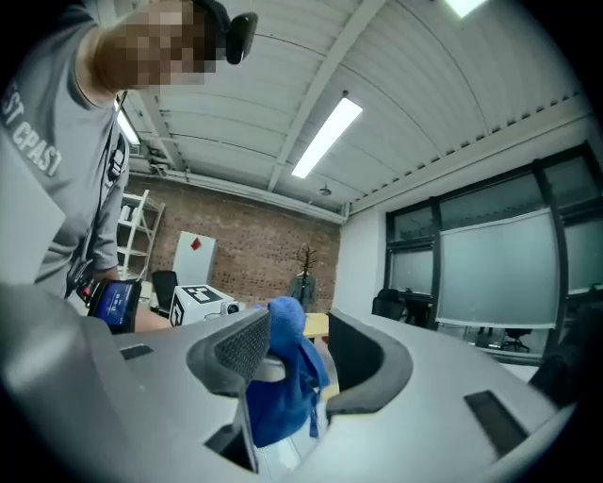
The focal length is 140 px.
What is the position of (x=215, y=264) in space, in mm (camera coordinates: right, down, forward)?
(-1557, 469, 2403)

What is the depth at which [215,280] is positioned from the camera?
2.362m

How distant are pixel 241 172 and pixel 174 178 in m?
1.312

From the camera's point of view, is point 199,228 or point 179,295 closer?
point 179,295

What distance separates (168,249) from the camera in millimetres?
2102

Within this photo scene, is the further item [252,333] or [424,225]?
[424,225]

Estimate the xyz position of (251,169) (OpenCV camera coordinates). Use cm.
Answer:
(-88.2, -128.1, 238.7)

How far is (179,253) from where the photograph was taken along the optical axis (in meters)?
1.686

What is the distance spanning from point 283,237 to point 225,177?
1.777 meters

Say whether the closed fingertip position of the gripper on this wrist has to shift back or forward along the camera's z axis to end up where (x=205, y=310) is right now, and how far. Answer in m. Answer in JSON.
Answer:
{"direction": "forward", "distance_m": 0.059}

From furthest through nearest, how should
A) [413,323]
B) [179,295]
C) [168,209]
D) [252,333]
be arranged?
[168,209]
[413,323]
[179,295]
[252,333]

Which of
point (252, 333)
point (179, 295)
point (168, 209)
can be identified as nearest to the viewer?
point (252, 333)

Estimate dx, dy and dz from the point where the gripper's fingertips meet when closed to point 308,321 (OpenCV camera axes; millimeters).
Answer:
(111, 867, 1365)

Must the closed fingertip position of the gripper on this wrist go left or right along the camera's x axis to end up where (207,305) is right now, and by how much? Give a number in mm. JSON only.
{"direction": "left", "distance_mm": 123}

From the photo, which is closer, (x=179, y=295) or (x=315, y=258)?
(x=179, y=295)

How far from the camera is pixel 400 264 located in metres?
2.171

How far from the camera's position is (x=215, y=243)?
1.961 m

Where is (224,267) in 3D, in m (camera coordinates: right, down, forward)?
(-1.391, 0.525, 2.460)

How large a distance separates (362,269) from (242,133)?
9.805 feet

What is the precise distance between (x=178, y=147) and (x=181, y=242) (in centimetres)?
168.8

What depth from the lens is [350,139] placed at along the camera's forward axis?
1517mm

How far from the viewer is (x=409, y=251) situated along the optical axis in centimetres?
206.8

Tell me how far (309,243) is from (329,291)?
121.9cm

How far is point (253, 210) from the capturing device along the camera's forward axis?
110.36 inches

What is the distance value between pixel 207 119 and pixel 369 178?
8.493 ft

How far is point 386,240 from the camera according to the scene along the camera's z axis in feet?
8.090

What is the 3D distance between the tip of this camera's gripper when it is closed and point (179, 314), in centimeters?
16.7
